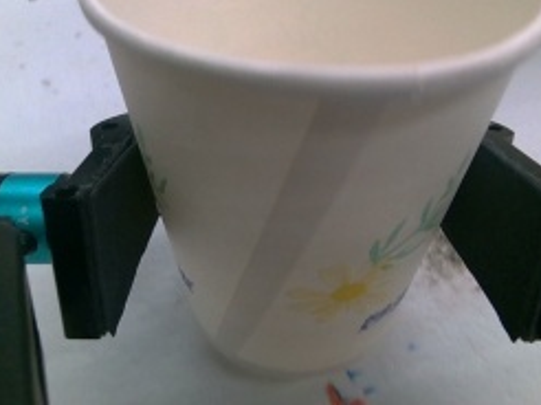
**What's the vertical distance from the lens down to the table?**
About 12.2 cm.

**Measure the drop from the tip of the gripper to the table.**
About 3.2 cm.

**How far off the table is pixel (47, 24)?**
About 0.0 cm.

